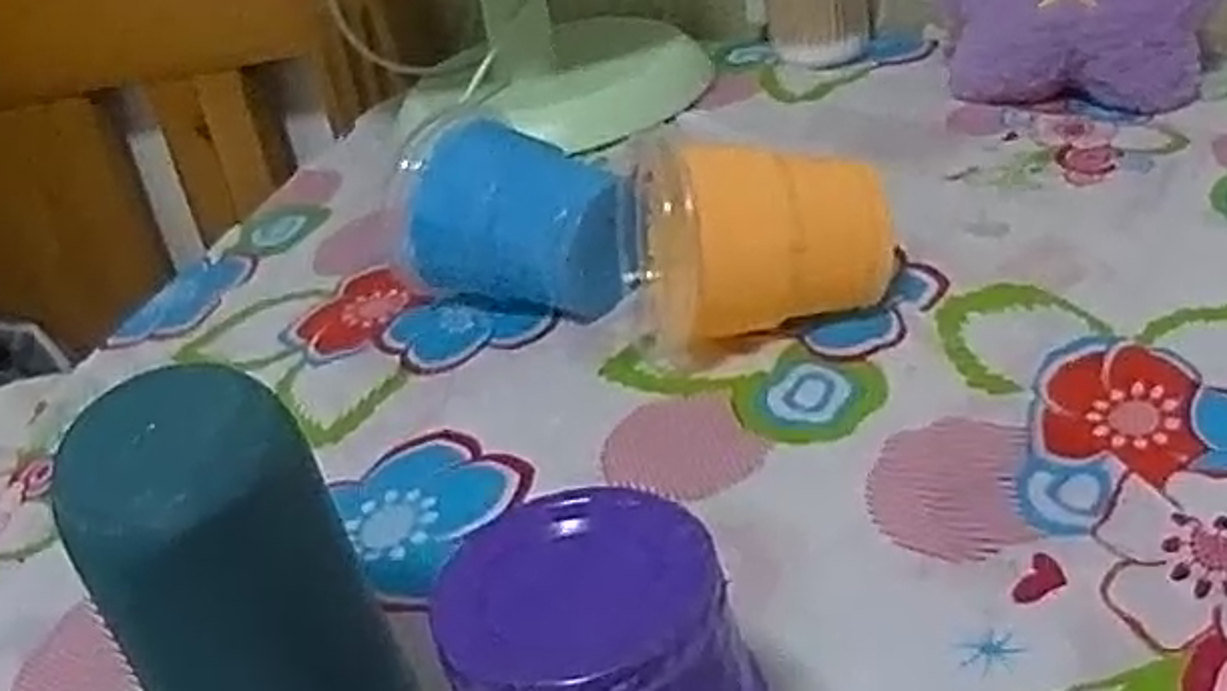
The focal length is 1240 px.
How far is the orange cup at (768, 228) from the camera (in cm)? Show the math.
Actual size ≈ 5.8 cm
Endpoints: (768, 149), (768, 328)
Size in pixels = 328 − 149 = 179 px
Distance = focal length × actual size ÷ size in pixels = 1240 × 5.8 ÷ 179 = 40.2 cm
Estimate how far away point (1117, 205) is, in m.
0.473
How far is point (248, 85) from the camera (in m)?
0.756
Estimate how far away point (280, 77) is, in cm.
76.7
